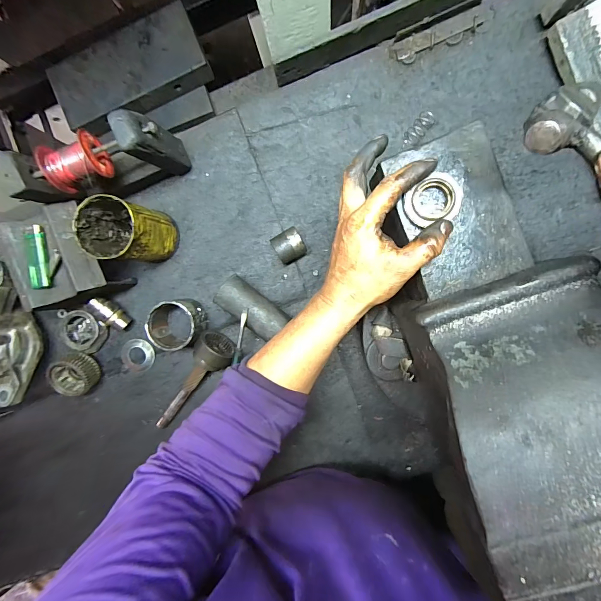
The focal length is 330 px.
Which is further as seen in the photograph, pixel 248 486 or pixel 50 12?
pixel 50 12

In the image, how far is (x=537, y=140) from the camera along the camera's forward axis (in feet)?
0.755

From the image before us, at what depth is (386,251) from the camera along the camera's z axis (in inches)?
11.62

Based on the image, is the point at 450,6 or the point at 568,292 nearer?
the point at 568,292

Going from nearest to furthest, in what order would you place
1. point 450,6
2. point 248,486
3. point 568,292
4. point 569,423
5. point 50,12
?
point 569,423 → point 568,292 → point 248,486 → point 450,6 → point 50,12

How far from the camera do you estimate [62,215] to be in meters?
0.411

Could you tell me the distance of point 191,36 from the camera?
606mm

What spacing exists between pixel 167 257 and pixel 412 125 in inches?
15.47

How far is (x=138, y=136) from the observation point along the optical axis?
0.348 meters

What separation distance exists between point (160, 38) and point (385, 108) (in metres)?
0.471

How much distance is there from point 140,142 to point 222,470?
0.345m

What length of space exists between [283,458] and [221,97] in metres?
0.708

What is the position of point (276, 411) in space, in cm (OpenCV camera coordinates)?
(-2.3, 10.7, 31.8)

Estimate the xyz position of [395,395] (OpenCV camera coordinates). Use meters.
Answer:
(0.128, 0.127, 0.440)

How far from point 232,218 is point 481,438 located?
40.1 centimetres

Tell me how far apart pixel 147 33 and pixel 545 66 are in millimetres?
667

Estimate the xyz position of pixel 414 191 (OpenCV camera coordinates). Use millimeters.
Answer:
(106, -101, 306)

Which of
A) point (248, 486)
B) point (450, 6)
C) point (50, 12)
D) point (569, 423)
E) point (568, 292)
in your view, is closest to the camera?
point (569, 423)

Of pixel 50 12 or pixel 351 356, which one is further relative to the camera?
pixel 50 12

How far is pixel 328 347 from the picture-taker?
1.069 ft

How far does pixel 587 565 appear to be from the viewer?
0.200 meters

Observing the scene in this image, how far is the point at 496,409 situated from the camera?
0.234m

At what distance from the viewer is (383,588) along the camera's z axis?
0.779 ft
